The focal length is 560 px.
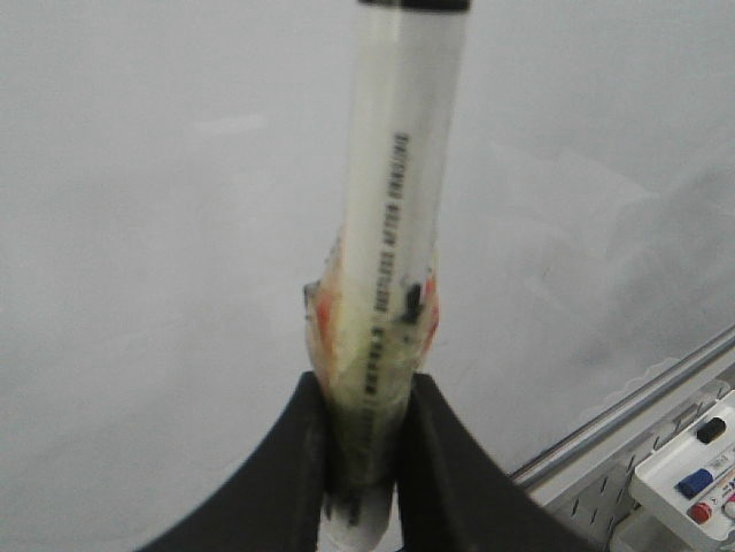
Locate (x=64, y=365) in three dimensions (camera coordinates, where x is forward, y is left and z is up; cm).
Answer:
(16.2, 8.6, -3.2)

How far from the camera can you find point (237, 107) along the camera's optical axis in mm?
160

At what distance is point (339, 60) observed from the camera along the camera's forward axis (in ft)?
0.569

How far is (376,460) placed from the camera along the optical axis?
99 mm

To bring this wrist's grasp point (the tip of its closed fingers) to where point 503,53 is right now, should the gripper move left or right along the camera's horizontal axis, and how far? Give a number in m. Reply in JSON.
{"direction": "right", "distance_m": 0.051}

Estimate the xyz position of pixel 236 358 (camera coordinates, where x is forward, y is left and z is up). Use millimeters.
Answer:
(196, 46, -36)

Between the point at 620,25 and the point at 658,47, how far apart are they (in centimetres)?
3.6

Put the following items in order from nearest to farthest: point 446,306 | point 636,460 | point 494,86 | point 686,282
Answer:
point 494,86 → point 446,306 → point 686,282 → point 636,460

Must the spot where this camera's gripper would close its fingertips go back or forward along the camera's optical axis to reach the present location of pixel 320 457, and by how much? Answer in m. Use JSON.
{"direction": "back", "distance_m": 0.033}

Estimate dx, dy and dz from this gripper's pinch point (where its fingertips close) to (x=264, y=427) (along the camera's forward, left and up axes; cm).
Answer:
(10.1, 3.9, -3.3)

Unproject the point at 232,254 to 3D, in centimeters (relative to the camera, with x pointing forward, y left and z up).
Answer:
(17.9, 4.3, 0.0)

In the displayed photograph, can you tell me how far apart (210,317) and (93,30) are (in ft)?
0.293

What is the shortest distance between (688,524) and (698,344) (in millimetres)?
160

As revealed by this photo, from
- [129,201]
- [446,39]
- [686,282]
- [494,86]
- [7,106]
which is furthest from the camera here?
[686,282]

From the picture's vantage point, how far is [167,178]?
15.7 cm

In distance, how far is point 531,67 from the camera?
224 mm

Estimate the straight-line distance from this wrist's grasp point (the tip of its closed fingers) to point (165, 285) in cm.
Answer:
8.4

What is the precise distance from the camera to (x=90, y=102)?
13.8 cm

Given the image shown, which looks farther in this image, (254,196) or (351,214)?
(254,196)

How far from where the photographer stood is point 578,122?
0.838 feet

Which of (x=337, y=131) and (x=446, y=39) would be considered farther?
(x=337, y=131)

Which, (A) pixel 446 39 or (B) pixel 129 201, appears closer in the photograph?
(A) pixel 446 39

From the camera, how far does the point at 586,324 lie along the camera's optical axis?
1.109 feet

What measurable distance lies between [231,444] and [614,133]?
0.223 m

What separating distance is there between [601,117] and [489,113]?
0.075 m

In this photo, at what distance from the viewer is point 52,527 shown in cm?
18.0

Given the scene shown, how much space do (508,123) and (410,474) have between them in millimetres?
169
